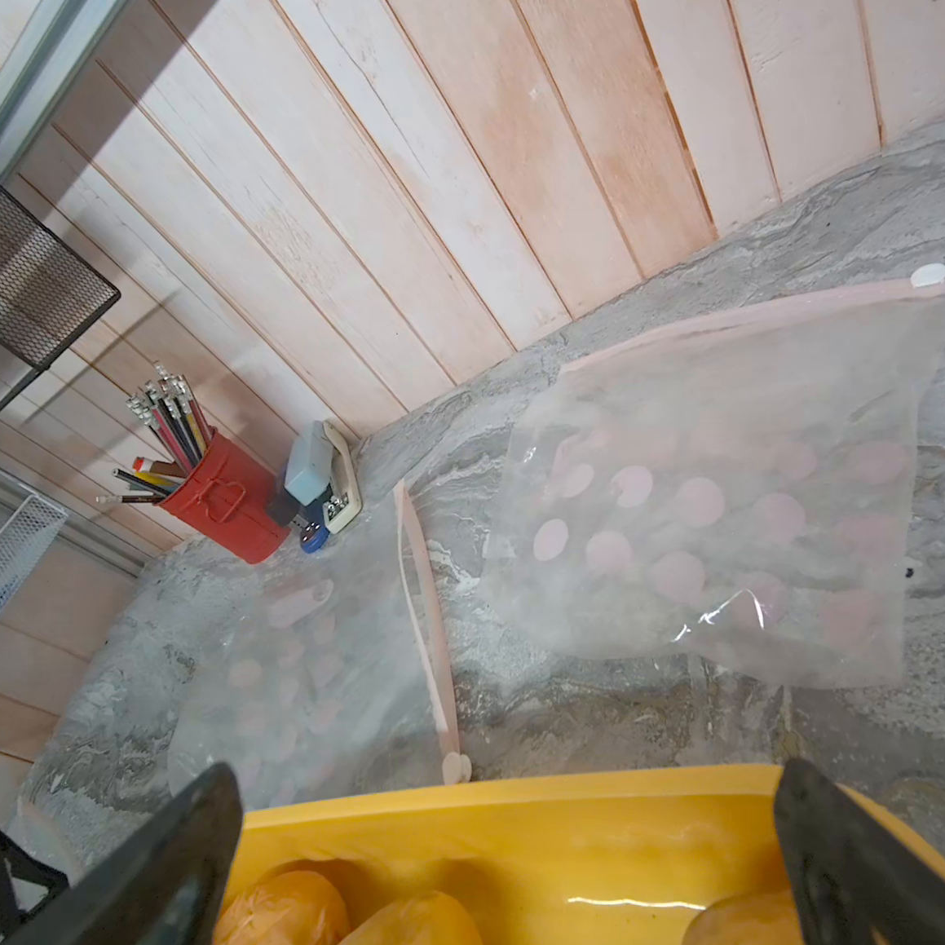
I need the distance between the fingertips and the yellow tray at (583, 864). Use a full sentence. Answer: Distance from the claw tips to the yellow tray is estimated at 177 millimetres.
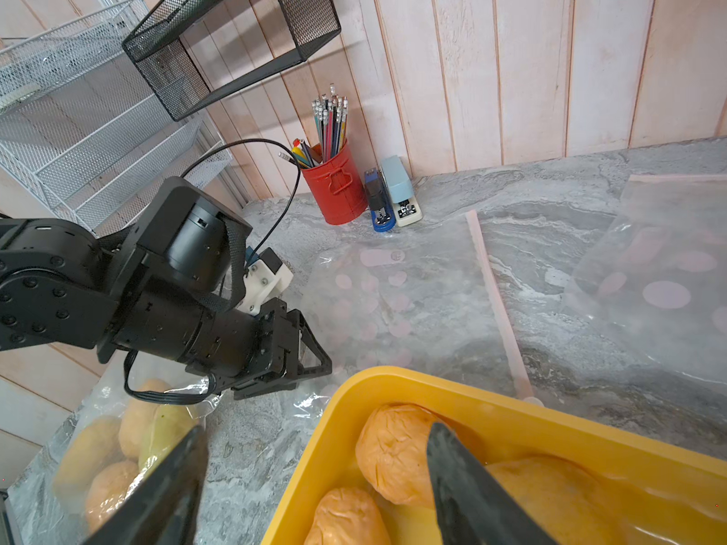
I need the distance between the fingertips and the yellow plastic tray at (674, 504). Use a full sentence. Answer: Distance from the claw tips to the yellow plastic tray is estimated at 237 millimetres.
